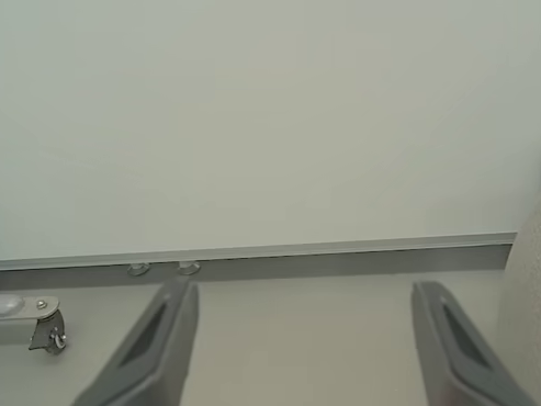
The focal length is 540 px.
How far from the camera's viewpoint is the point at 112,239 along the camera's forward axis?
0.91m

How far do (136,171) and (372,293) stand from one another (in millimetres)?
416

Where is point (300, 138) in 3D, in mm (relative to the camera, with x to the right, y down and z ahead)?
(42, -88, 775)

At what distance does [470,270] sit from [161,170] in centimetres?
51.3

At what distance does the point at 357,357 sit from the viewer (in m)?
0.74

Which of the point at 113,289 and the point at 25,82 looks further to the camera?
the point at 113,289

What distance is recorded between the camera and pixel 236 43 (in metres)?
0.73

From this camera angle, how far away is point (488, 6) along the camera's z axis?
0.66 m

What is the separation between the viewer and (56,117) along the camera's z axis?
2.672 feet

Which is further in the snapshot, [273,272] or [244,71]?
[273,272]

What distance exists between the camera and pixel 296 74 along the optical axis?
73.3cm

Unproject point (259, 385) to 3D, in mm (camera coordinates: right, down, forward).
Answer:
(-16, 255, 720)

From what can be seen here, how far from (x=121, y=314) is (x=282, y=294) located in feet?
0.93

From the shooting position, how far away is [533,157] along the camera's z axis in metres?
0.74

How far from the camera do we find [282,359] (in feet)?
2.48

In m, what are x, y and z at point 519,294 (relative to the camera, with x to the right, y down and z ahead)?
(0.218, 0.079, 0.453)

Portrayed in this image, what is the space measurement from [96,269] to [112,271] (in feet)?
0.10

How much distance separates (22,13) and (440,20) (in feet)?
1.75

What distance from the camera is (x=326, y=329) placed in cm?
79.6

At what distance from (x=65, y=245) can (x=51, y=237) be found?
26 millimetres
